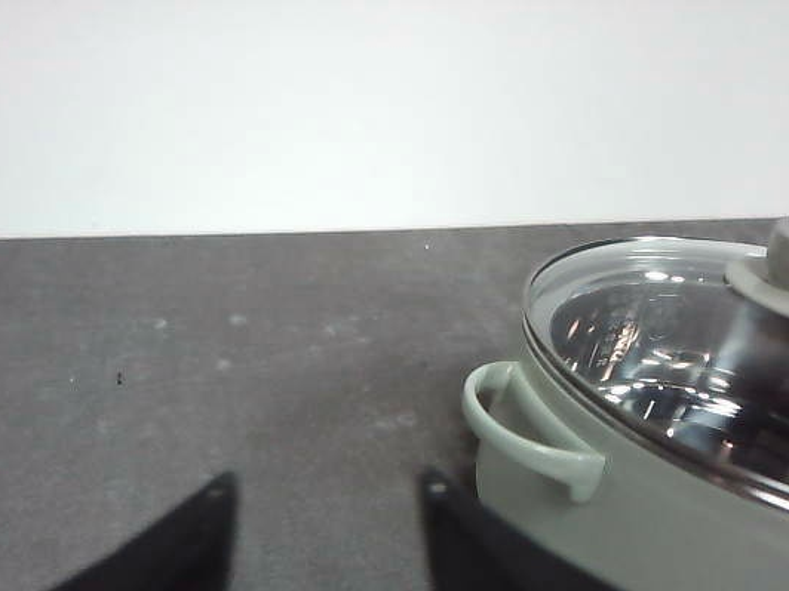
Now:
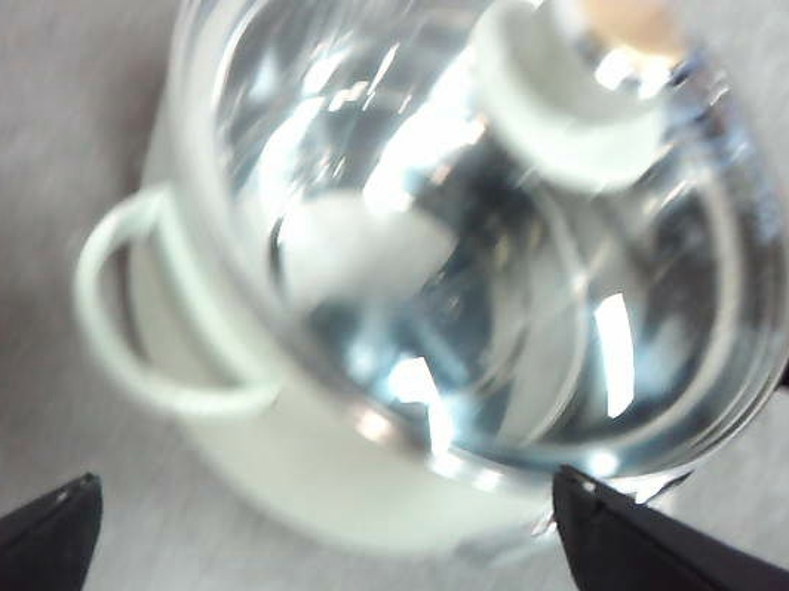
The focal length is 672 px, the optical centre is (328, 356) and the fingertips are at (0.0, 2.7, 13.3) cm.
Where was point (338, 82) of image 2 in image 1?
[639, 377]
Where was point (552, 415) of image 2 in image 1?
out of view
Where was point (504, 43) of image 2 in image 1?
[756, 275]
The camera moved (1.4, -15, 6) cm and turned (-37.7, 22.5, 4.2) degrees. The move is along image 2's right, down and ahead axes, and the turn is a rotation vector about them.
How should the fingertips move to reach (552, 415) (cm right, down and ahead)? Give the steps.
Same point in image 1: out of view, so can't triangulate
Depth by eye: about 30.5 cm
Right of the camera = (x - centre x) * depth / focal length = (552 - 328) * 30.5 / 672 = 10.2 cm
Down from the camera = (y - centre y) * depth / focal length = (415 - 356) * 30.5 / 672 = 2.7 cm
Offset = (right, down, depth) - fingertips = (10.2, 2.7, 30.5) - (0.0, 2.7, 13.3) = (10.2, 0.0, 17.2) cm
If I closed now, would that point be between the fingertips? no
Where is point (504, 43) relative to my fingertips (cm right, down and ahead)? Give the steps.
Same point in image 1: (756, 275)
Lens distortion: small
With the camera's turn undone = (756, 275) rotated by (37.7, -22.5, -4.2) degrees = (498, -268)
Disparity in y = -268 - 43 = -311 px
Pixels from centre = -268 - 356 = -624 px
Depth = (focal length * move down - pixels from centre * move ahead) / disparity = (672 * (-15) - (-624) * 6) / (-311) = (-10080 - (-3744)) / (-311) = -6336 / (-311) = 20.4 cm
Right of the camera = (x - centre x) * depth / focal length = (504 - 328) * 20.4 / 672 = 5.3 cm
Down from the camera = (y - centre y) * depth / focal length = (43 - 356) * 20.4 / 672 = -9.5 cm
Offset = (right, down, depth) - fingertips = (5.3, -9.5, 20.4) - (0.0, 2.7, 13.3) = (5.3, -12.2, 7.1) cm
If I closed now, would that point be between the fingertips? no
